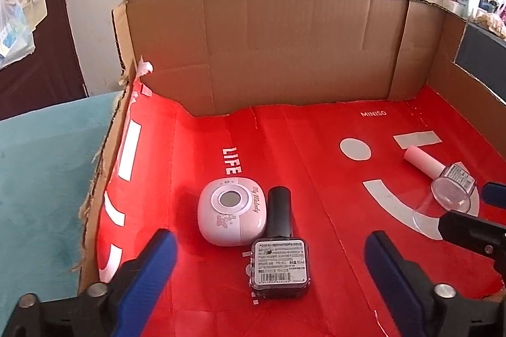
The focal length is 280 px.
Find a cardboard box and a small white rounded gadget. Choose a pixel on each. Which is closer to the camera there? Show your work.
Cardboard box: pixel (225, 49), depth ≈ 24.0 cm
Small white rounded gadget: pixel (232, 206), depth ≈ 17.3 cm
Depths: 17.3 < 24.0
Closer to the camera: small white rounded gadget
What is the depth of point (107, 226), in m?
0.131
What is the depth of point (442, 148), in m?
0.269
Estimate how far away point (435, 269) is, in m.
0.164
